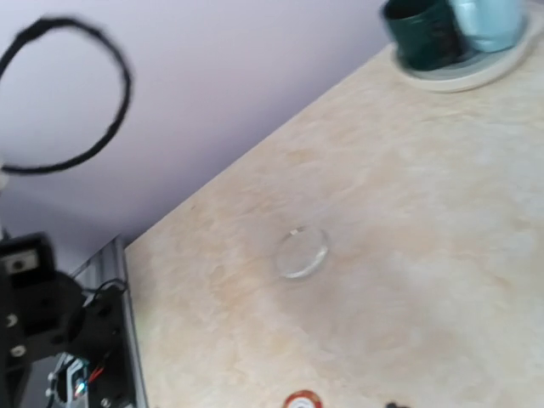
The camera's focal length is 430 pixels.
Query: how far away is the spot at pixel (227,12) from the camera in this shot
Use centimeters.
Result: 56 cm
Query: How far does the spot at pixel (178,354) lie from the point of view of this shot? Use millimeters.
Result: 469 mm
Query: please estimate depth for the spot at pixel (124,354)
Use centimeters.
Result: 50 cm
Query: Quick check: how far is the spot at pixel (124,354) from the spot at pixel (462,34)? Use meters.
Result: 0.56 m
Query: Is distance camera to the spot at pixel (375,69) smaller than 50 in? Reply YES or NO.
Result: YES
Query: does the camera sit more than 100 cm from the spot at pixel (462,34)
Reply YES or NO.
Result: NO
